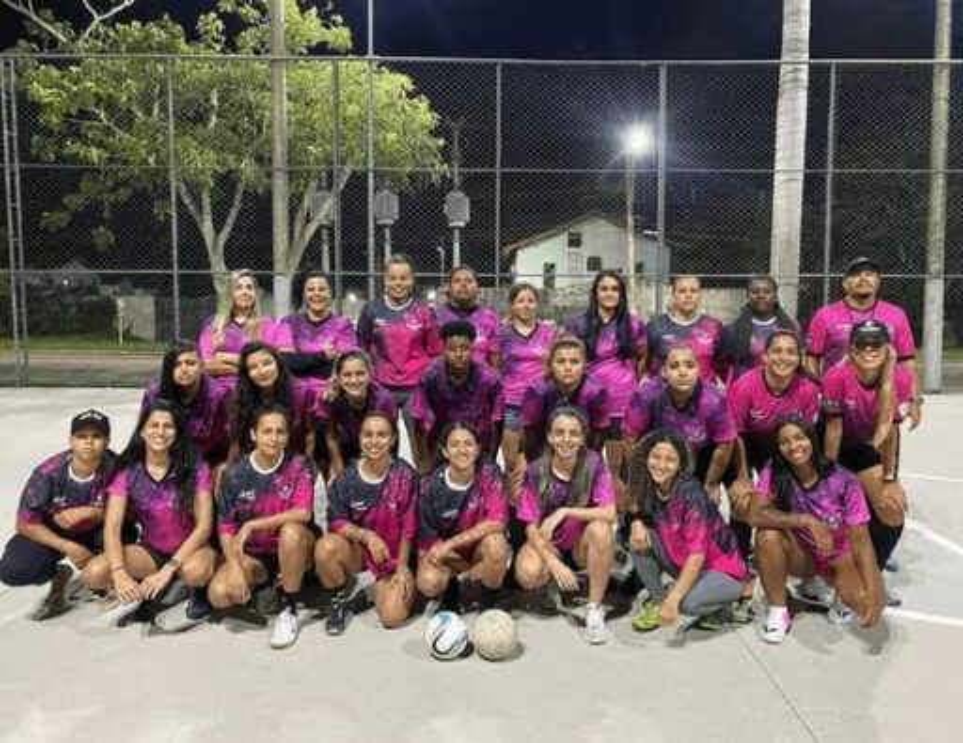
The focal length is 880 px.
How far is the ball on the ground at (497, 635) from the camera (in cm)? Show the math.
Endpoints: (494, 609), (494, 661)
Actual size ≈ 21.0 cm
Size in pixels = 661 - 609 = 52 px
Depth = focal length * actual size / size in pixels = 880 * 21.0 / 52 = 355.4 cm
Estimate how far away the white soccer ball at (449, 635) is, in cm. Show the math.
Endpoints: (447, 610), (447, 661)
Actual size ≈ 20.4 cm
Size in pixels = 661 - 610 = 51 px
Depth = focal length * actual size / size in pixels = 880 * 20.4 / 51 = 352.0 cm
